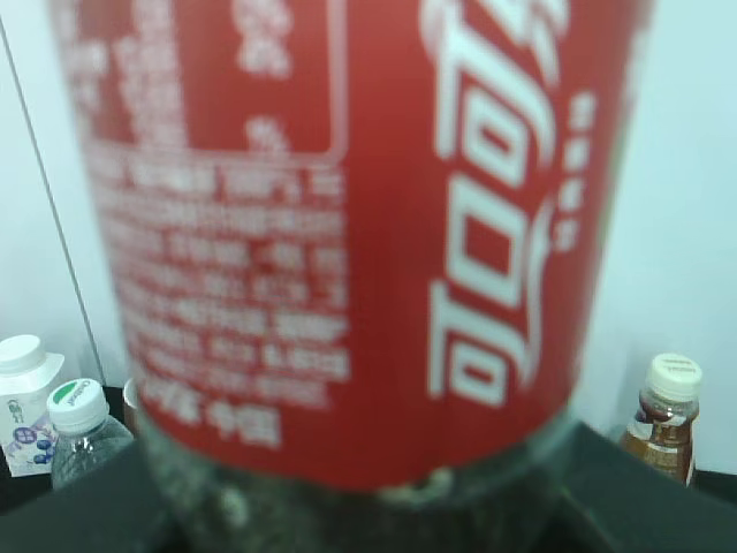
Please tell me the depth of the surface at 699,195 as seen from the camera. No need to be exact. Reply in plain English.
The picture puts the surface at 699,195 at a depth of 16 in.
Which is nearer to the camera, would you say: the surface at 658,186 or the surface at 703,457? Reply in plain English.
Comparing the surface at 658,186 with the surface at 703,457, the nearer to the camera is the surface at 658,186.
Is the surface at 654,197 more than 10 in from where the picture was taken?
Yes
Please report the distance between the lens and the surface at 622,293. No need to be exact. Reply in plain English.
The depth of the surface at 622,293 is 18 in.
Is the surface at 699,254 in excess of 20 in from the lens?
No
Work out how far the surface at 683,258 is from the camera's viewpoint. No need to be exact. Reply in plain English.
From the lens, the surface at 683,258 is about 17 in away.
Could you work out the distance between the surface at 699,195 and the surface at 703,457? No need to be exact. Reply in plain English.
The distance from the surface at 699,195 to the surface at 703,457 is 10 in.
